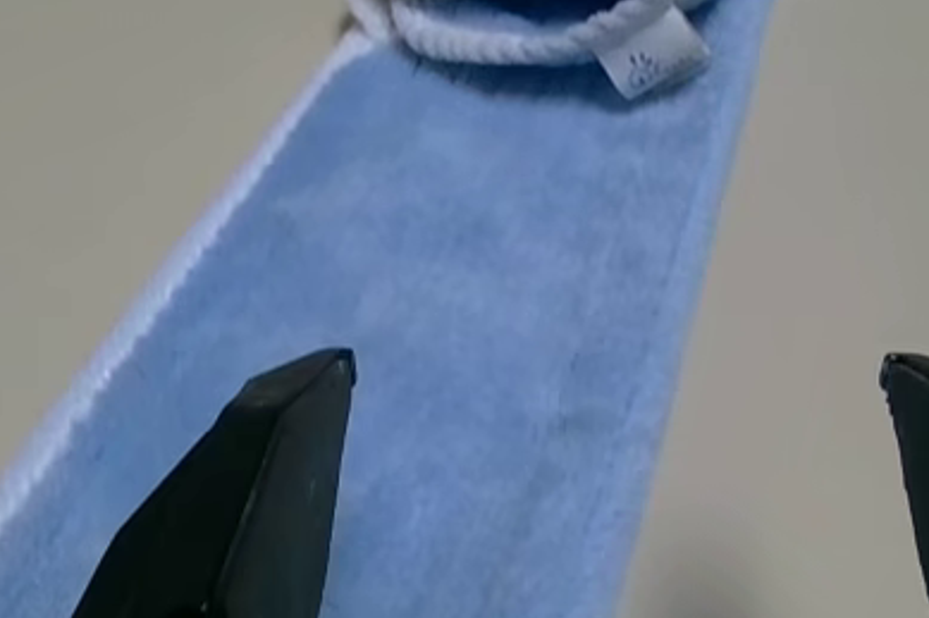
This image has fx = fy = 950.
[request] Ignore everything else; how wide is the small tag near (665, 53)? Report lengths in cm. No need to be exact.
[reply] Roughly 2 cm.
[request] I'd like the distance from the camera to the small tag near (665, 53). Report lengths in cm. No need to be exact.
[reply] Its depth is about 27 cm.
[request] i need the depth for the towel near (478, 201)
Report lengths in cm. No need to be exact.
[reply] The towel near (478, 201) sits about 24 cm away.
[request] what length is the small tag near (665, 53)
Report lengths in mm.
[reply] Maybe 27 mm.
